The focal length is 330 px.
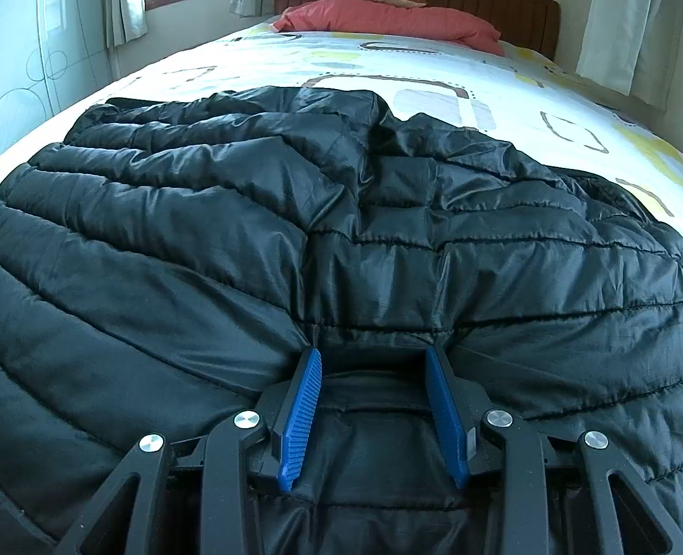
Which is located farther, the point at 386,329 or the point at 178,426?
the point at 386,329

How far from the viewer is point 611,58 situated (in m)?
0.464

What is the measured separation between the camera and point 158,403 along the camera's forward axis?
0.088 m

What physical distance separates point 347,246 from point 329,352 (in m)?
0.040

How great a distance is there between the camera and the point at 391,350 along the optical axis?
0.113m

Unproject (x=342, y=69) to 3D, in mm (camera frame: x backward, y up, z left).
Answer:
(-501, 362, 6)

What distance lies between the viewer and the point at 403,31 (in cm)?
94.7

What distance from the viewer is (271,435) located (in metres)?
0.073

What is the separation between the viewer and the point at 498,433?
6.5 cm

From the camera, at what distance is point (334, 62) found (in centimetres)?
55.0

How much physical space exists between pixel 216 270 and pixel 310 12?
1.356 m

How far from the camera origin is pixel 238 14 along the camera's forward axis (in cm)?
129.1

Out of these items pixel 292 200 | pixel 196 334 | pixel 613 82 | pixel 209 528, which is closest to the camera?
pixel 209 528

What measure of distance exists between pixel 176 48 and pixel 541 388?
92.85 inches

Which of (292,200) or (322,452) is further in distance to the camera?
(292,200)

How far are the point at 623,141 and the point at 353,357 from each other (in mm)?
680

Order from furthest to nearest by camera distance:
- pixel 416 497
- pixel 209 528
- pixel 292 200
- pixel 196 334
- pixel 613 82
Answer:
pixel 613 82
pixel 292 200
pixel 196 334
pixel 416 497
pixel 209 528

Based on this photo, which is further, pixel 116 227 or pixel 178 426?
pixel 116 227

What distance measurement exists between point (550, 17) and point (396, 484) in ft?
6.545

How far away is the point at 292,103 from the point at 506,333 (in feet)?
0.562

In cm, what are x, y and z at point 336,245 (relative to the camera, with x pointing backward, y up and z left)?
(-12.5, 1.2, 0.2)

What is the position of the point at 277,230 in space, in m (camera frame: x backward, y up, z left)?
(-0.122, 0.017, 0.024)

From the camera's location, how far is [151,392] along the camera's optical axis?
9.0cm
